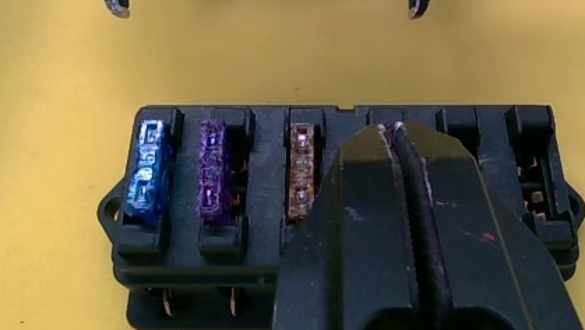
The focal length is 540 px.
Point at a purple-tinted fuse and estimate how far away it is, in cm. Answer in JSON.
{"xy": [214, 195], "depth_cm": 10.4}
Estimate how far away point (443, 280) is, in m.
0.060
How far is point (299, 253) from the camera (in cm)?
6.6
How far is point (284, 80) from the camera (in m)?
0.145
